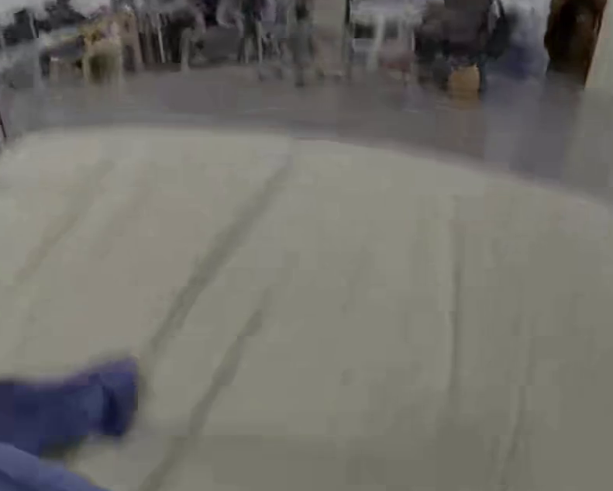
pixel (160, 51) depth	4.64 meters
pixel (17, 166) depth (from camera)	1.11 meters
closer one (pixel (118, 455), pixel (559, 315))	Pixel (118, 455)
